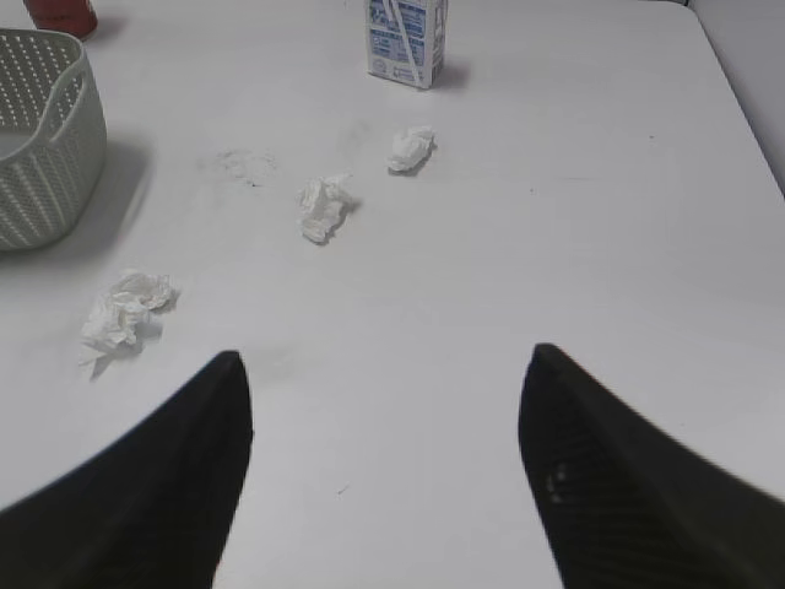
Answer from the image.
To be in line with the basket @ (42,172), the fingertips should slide 8 inches to the left.
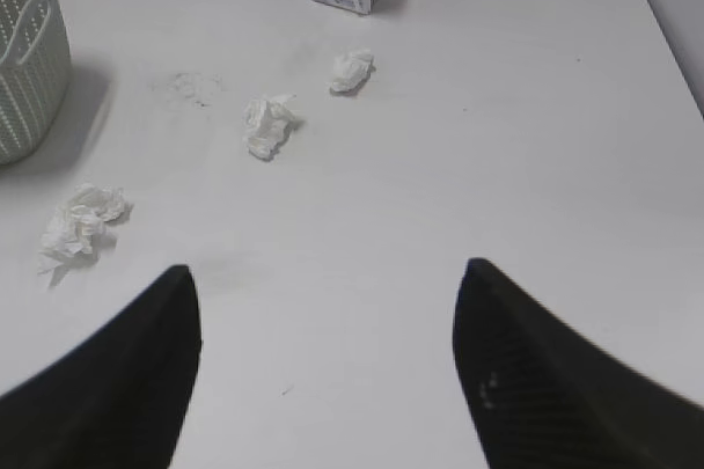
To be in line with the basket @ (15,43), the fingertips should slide 8 inches to the left.
